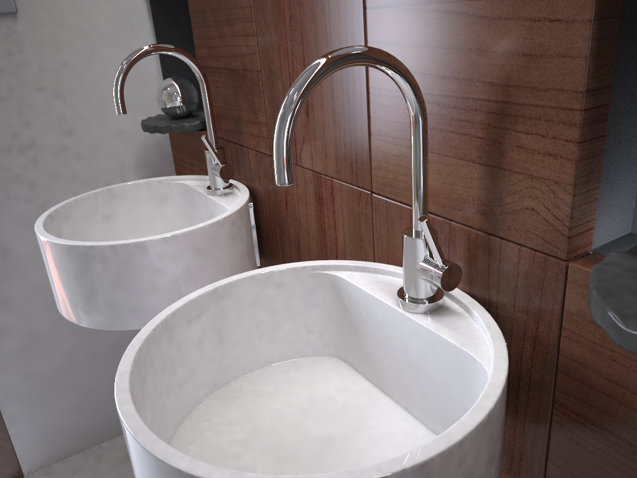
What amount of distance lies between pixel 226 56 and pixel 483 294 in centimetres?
72

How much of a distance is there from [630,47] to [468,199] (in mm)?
215

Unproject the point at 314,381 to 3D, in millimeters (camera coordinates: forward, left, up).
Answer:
(786, 6, -203)

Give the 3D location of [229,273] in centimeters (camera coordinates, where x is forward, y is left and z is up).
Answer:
(104, 17, -7)

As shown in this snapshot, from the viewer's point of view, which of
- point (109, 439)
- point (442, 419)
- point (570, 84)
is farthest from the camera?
point (109, 439)

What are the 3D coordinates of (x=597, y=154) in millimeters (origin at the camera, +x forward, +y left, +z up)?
(520, -263, 80)

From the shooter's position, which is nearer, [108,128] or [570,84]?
[570,84]

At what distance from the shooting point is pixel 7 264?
144 centimetres

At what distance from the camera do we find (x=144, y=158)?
5.08 feet

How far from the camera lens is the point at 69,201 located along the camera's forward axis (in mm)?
1171

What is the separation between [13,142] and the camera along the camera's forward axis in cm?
136

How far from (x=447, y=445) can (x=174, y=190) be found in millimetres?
1000

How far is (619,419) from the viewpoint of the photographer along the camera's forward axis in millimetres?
541

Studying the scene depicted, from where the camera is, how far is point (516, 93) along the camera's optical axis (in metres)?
0.54

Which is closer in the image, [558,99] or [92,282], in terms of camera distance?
[558,99]

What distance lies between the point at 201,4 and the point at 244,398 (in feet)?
2.64

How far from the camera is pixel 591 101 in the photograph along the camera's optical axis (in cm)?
49

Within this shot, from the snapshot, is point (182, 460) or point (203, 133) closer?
point (182, 460)

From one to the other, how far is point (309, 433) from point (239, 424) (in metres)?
0.09

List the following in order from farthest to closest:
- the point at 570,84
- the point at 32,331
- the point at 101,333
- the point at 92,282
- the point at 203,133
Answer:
the point at 101,333 > the point at 32,331 > the point at 203,133 > the point at 92,282 > the point at 570,84

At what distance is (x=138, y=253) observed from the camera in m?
0.93

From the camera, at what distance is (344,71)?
0.77 m

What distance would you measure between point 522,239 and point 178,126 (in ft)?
3.12
